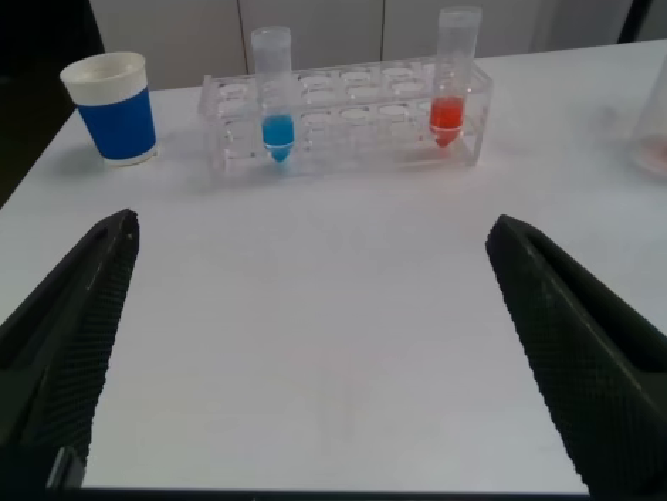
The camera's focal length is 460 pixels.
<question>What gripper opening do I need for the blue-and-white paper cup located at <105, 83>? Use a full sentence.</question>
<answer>The real width of the blue-and-white paper cup located at <105, 83> is roughly 64 mm.</answer>
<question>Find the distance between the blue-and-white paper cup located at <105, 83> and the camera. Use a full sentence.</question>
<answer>From where the picture was taken, the blue-and-white paper cup located at <105, 83> is about 400 mm away.</answer>
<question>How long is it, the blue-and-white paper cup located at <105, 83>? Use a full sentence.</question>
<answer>The object referred to as the blue-and-white paper cup located at <105, 83> is roughly 107 mm long.</answer>
